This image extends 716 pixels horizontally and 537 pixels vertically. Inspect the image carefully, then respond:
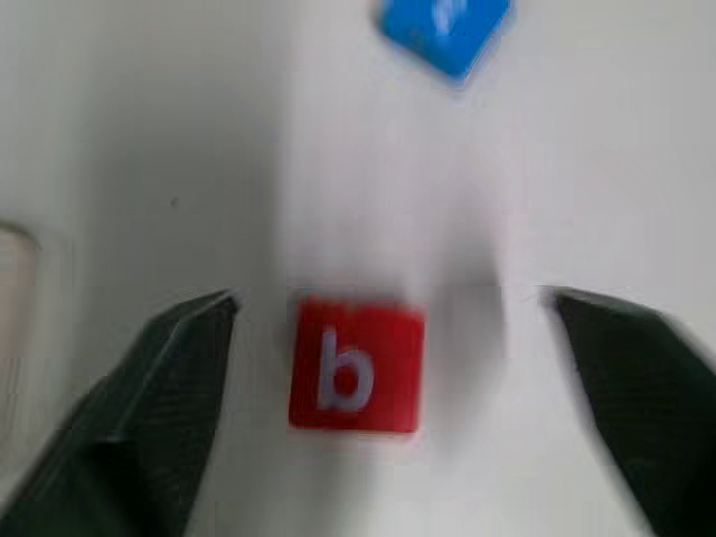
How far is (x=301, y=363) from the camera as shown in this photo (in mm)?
98

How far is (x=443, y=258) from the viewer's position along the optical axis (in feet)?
0.399

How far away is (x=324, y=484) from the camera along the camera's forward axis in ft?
0.353

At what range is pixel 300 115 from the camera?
0.416 feet

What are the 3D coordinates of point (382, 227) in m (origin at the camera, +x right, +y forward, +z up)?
(0.008, 0.123, 0.011)

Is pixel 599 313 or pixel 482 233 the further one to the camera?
pixel 482 233

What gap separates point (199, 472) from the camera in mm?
76

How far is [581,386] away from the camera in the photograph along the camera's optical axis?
9.1cm

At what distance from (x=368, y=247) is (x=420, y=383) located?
0.039 m

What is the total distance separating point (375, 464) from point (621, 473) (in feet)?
0.181

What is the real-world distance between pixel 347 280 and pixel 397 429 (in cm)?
4.0

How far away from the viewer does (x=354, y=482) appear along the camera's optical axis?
0.109 m

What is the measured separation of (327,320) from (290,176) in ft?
0.150

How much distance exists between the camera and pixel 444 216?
124mm

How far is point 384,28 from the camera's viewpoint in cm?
12.8

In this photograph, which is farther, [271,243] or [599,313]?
[271,243]

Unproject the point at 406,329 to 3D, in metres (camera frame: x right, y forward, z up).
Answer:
(0.013, 0.103, -0.014)

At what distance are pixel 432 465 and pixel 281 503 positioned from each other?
3.8cm

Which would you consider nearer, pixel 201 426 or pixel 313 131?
pixel 201 426

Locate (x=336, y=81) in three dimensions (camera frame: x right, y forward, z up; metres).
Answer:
(-0.005, 0.128, 0.054)

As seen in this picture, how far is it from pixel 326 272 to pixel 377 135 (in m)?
0.042
